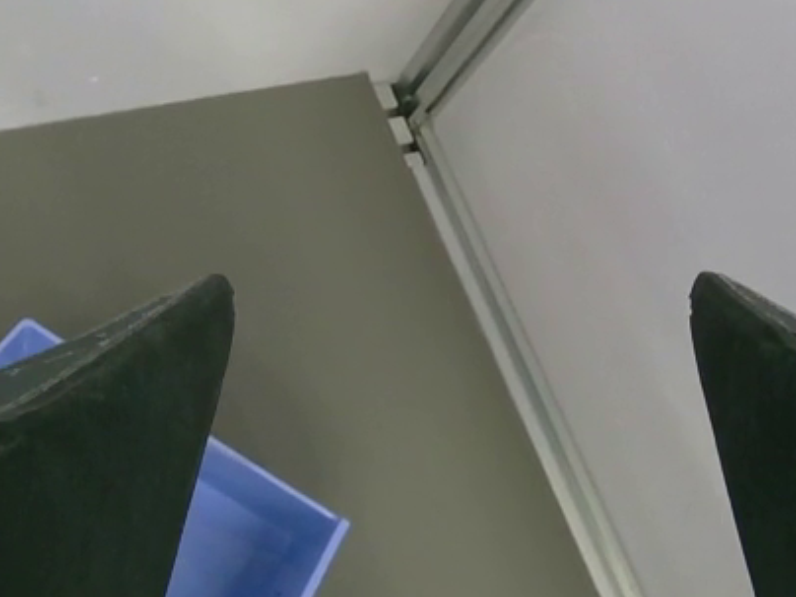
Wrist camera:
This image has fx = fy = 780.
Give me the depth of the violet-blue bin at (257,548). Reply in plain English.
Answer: The violet-blue bin is at a depth of 38.9 cm.
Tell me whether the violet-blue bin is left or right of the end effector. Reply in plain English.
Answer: To grasp the violet-blue bin, the jaws have to slide left.
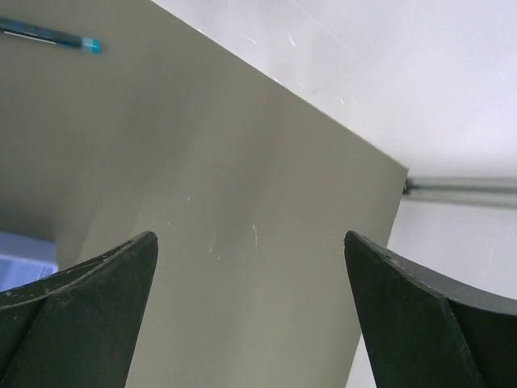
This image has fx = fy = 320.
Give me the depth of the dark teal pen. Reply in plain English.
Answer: The dark teal pen is at a depth of 23.1 cm.
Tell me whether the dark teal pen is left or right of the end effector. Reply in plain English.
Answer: To grasp the dark teal pen, the jaws have to slide left.
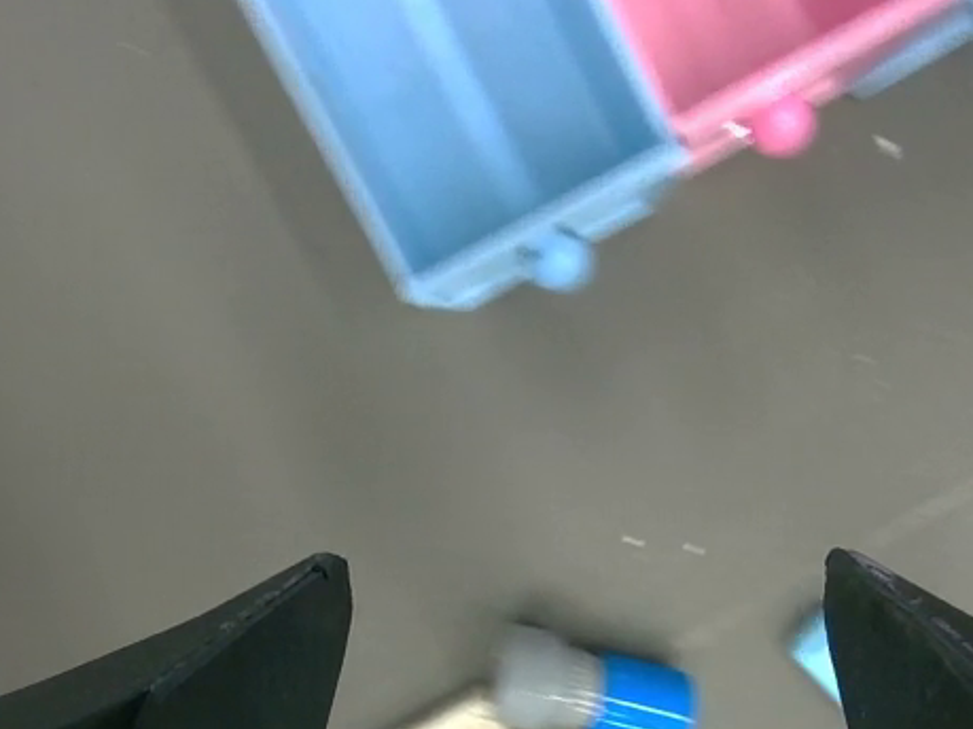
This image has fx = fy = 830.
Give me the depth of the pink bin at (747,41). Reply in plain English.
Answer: The pink bin is at a depth of 26.0 cm.
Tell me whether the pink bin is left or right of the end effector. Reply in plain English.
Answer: To grasp the pink bin, the jaws have to slide right.
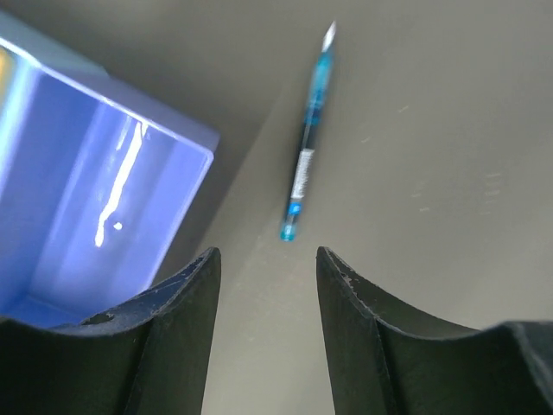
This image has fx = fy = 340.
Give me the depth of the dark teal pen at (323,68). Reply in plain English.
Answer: The dark teal pen is at a depth of 19.5 cm.
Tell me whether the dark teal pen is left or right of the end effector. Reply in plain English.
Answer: To grasp the dark teal pen, the jaws have to slide right.
